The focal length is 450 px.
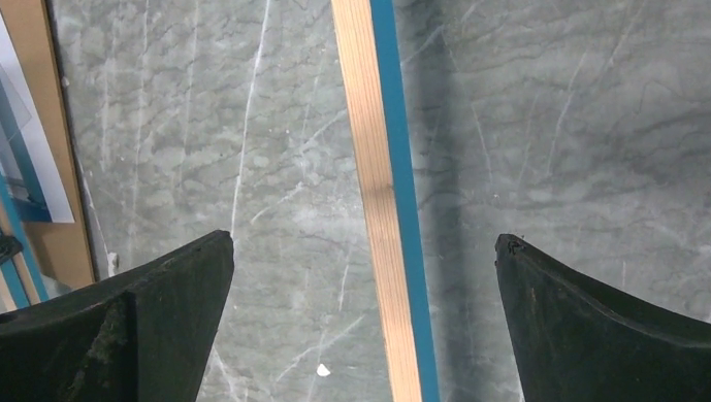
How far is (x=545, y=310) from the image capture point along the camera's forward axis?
0.102 meters

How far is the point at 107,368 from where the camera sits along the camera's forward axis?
86mm

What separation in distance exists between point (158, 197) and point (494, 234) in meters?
0.209

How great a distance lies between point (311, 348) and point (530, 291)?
19.2 cm

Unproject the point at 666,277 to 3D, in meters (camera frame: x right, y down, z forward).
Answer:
(0.127, 0.031, 0.175)

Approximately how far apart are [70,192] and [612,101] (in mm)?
337

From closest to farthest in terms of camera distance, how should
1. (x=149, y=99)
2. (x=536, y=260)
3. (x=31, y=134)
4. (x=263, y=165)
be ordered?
(x=536, y=260) < (x=263, y=165) < (x=149, y=99) < (x=31, y=134)

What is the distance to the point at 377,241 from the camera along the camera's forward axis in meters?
0.166

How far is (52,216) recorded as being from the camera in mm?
341

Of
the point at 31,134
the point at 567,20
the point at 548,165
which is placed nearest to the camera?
the point at 567,20

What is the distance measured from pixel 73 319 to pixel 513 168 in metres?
0.162

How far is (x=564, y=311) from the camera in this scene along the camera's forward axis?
9.1 centimetres

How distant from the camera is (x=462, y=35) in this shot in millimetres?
178

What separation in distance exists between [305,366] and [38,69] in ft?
0.832

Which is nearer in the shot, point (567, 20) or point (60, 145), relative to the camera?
point (567, 20)

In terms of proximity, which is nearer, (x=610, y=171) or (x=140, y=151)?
(x=610, y=171)

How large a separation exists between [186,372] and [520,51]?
158mm

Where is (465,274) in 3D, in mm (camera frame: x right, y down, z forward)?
(53, 35, 214)

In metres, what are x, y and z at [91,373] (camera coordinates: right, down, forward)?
(-0.046, 0.030, 0.081)

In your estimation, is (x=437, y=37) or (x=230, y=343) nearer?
(x=437, y=37)

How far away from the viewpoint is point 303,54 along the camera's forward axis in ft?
0.694

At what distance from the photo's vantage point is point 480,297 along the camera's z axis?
0.215 m

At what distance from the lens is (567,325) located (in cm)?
9.0
